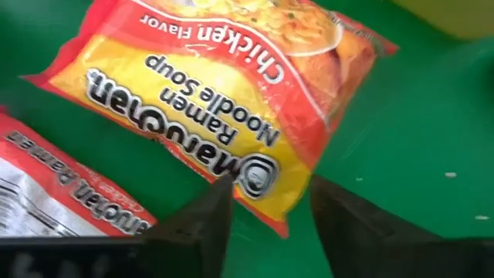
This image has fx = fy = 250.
1. Calculate the tool-frame translation, excluding approach, that aligns the gripper with the orange Chicken packet at 231,100. A rough figure will do. Tell me briefly.
It needs 2 cm left and 3 cm up.
